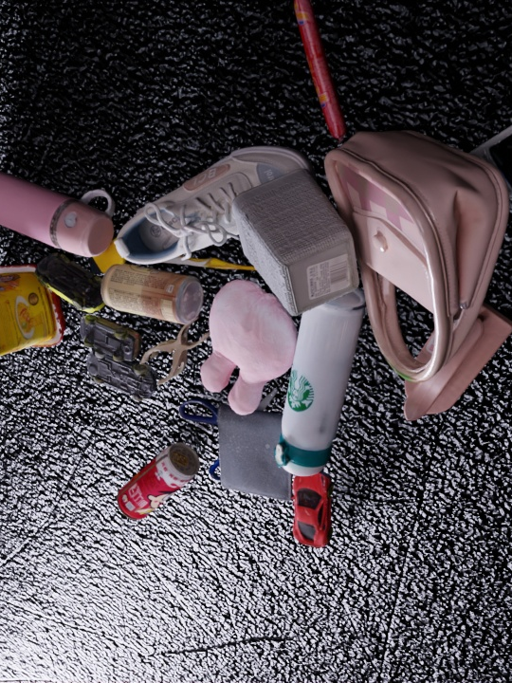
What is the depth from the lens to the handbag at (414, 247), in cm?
82.1
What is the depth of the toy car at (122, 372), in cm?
114.4
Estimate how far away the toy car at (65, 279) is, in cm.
112.7
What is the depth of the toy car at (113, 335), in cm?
113.0
